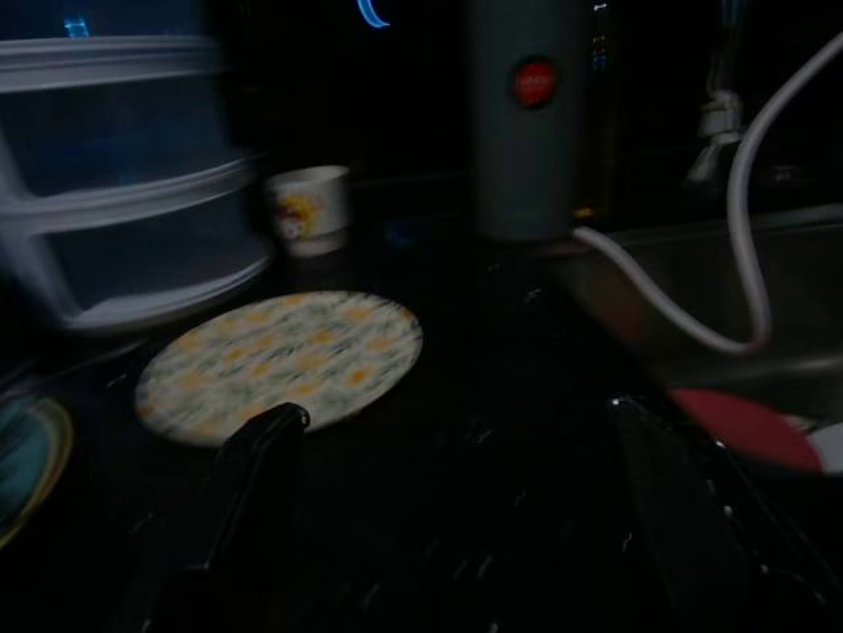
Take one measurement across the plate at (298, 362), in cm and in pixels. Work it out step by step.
True size: about 20.2 cm
Opposite edges: (137, 389), (422, 343)
Apparent size = sqrt((422 - 137)^2 + (389 - 343)^2) = 289 px
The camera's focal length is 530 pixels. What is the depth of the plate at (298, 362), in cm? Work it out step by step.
Distance = focal length * true size / apparent size = 530 * 20.2 / 289 = 37.0 cm
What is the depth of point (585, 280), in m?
0.616
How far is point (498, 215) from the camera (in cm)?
57.5
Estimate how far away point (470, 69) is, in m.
0.527
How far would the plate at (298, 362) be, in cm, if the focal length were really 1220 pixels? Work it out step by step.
Distance = focal length * true size / apparent size = 1220 * 20.2 / 289 = 85.3 cm
